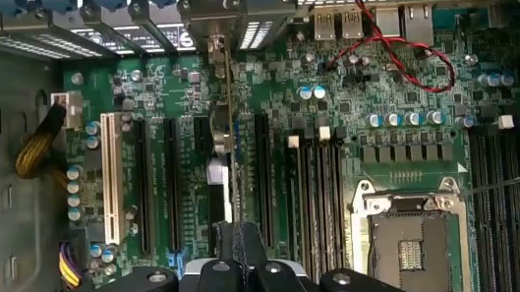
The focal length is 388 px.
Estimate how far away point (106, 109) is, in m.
0.271
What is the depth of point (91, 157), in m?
0.266
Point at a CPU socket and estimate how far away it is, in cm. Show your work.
Location: (405, 243)
Edges: (352, 248), (468, 244)
Apparent size = sqrt((468 - 352)^2 + (248 - 244)^2) = 116 px
True size ≈ 7.8 cm
Depth = focal length * true size / apparent size = 388 * 7.8 / 116 = 26.1 cm
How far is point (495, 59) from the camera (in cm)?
26.2
